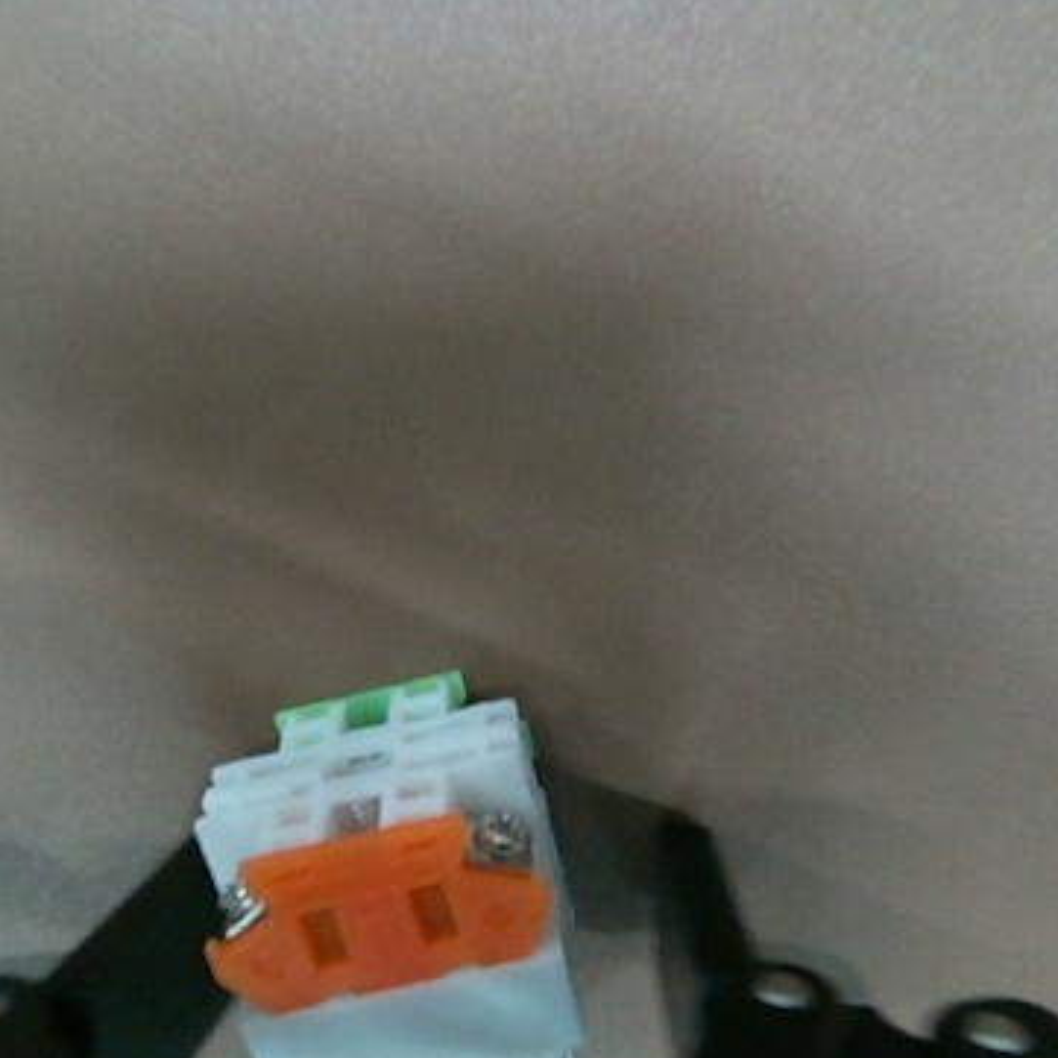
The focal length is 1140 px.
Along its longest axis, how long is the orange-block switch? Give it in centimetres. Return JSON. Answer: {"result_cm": 3.7}
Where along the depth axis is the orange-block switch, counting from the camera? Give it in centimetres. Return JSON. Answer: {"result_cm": 12.5}
